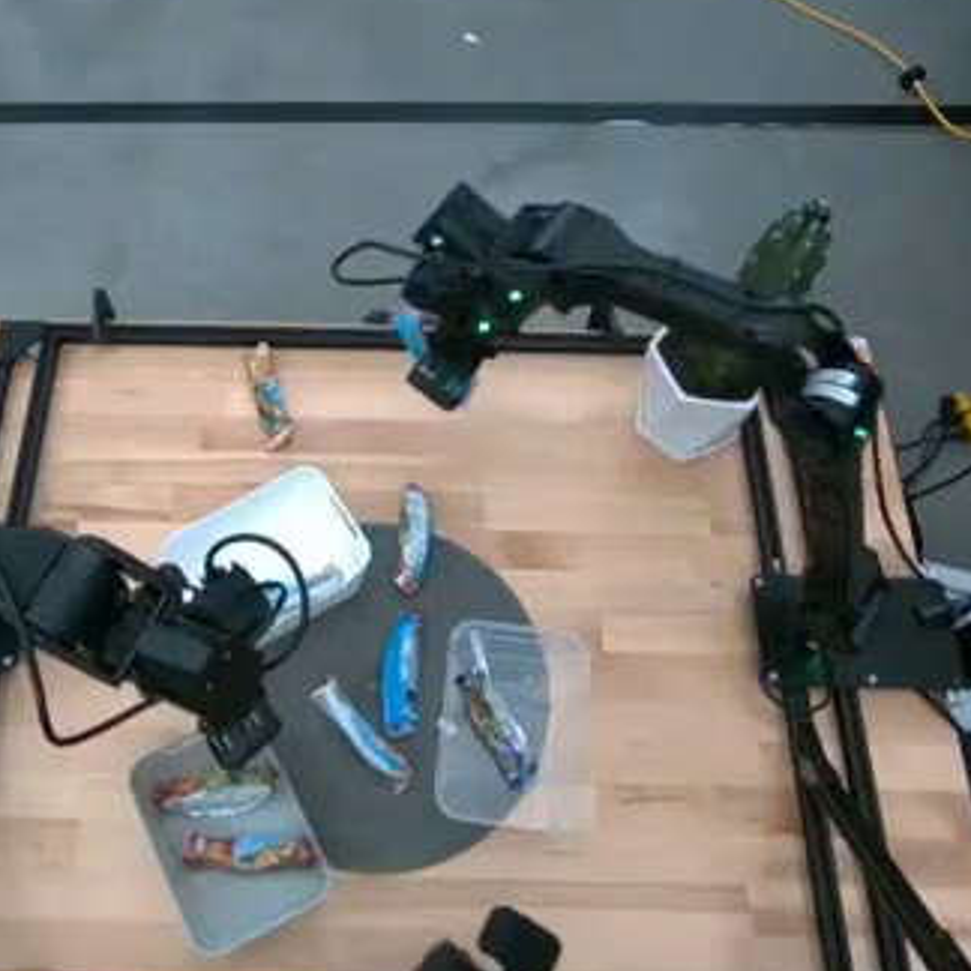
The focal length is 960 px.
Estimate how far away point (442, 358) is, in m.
0.905
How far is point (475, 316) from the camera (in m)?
0.895
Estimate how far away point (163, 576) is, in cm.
79.9
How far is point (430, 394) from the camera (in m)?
0.907
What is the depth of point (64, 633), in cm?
60.6
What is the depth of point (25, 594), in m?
0.609
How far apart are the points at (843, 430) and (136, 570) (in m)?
0.533
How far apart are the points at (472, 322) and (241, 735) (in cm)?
43.4
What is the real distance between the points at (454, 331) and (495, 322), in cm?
5.9
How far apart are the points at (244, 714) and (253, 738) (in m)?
0.020
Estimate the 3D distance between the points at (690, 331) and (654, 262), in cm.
6.2
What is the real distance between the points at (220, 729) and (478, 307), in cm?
44.1
